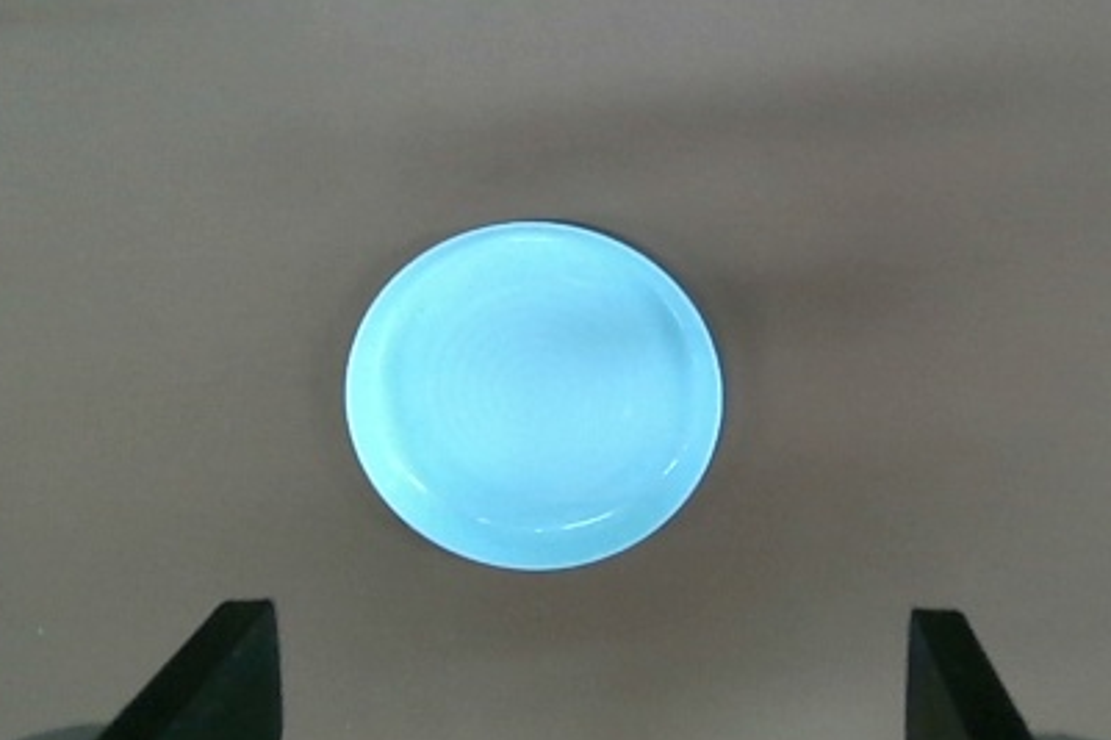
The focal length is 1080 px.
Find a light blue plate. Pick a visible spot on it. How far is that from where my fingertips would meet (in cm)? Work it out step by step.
Where the fingertips would meet: at (604, 635), depth ≈ 16.4 cm
Light blue plate: at (533, 394), depth ≈ 54.5 cm
Ahead = object depth - fingertip depth = 54.5 - 16.4 = 38.1 cm
Right of the fingertips ≈ -6.1 cm
Down from the fingertips ≈ 1.6 cm
Distance = √(ahead² + right² + down²) = √(38.1² + (-6.1)² + 1.6²) = 38.6 cm
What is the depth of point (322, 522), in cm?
56.2
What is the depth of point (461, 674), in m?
0.587
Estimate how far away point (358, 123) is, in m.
0.510
